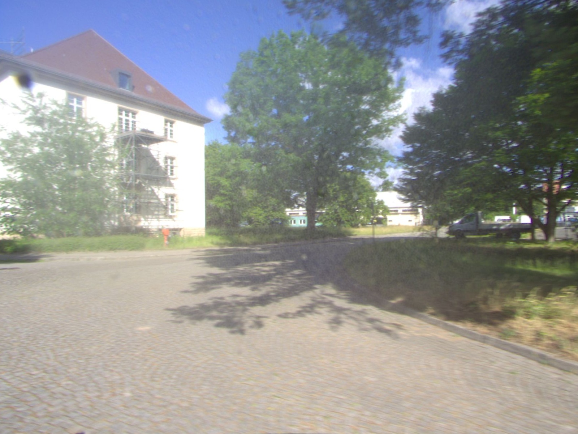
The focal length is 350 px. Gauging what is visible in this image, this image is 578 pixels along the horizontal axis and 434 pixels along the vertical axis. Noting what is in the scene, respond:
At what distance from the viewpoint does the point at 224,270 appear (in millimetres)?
11333

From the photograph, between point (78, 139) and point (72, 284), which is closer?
point (72, 284)

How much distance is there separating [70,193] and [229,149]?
11878 millimetres

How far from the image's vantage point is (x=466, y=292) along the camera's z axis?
6099mm

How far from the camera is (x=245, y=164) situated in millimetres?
27575

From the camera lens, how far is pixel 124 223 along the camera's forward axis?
3071 cm

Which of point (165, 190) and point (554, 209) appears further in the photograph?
point (165, 190)

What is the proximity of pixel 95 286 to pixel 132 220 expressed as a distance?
24362 mm

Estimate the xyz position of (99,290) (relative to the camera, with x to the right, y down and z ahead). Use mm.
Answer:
(-4349, 1619, 8178)

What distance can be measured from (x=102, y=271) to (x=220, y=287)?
4.97 m

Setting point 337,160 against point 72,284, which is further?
point 337,160

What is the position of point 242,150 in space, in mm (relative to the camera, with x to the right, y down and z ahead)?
(-3653, -5098, 28314)

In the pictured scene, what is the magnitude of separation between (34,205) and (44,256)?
536cm

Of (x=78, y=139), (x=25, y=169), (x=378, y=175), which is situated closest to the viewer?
(x=78, y=139)

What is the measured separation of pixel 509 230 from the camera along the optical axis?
29.0m

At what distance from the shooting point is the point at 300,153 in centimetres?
3208

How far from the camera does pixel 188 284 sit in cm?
868

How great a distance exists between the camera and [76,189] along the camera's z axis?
74.1 feet

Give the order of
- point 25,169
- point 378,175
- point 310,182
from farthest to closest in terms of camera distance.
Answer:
1. point 378,175
2. point 310,182
3. point 25,169

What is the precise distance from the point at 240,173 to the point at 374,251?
14.5m

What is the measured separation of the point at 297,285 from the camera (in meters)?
9.08

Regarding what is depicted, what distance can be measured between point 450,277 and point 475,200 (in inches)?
467

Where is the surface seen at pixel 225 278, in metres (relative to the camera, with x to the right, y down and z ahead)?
(-1.75, 1.65, 9.83)
